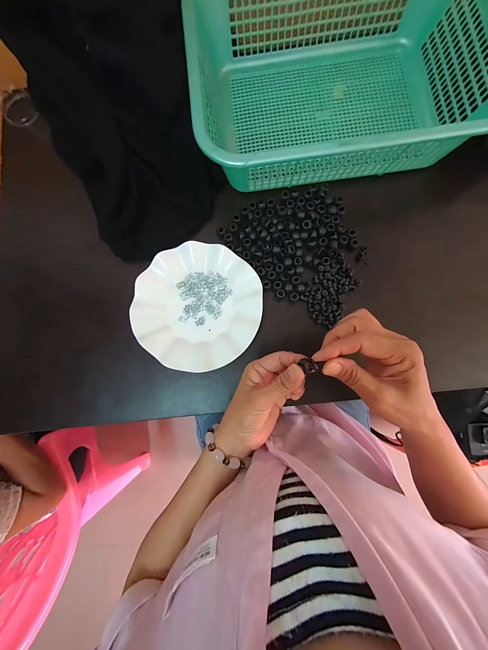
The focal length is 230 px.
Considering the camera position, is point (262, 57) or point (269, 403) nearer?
point (269, 403)

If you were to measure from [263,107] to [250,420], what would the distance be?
1.600 ft

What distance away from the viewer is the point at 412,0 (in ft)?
1.12

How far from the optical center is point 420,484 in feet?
0.98

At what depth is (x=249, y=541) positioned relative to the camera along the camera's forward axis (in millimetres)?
172

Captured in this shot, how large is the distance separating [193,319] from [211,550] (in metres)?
0.26

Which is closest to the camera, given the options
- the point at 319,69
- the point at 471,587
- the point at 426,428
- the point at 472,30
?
the point at 471,587

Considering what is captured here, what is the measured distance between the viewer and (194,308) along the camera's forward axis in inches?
13.76

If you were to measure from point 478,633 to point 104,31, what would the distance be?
1.964 ft

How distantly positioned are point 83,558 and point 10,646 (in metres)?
1.08

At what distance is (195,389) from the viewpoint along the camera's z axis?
345mm

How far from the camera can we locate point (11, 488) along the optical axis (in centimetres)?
46.1

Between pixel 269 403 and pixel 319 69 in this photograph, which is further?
pixel 319 69

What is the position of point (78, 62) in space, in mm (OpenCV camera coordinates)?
(-182, -290, 256)

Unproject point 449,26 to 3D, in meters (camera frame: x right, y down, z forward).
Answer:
(0.289, -0.420, 0.326)

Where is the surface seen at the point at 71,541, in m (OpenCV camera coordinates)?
(-0.398, 0.501, 0.536)

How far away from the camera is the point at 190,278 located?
1.160 ft

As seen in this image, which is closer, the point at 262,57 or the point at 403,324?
the point at 403,324

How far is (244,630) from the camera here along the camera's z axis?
0.14 m

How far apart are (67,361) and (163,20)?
46.9cm

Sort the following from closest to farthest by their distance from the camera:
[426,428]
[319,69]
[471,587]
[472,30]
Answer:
[471,587] → [426,428] → [472,30] → [319,69]

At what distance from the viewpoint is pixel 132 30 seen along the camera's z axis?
27.3 cm

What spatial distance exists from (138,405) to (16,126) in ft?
1.77
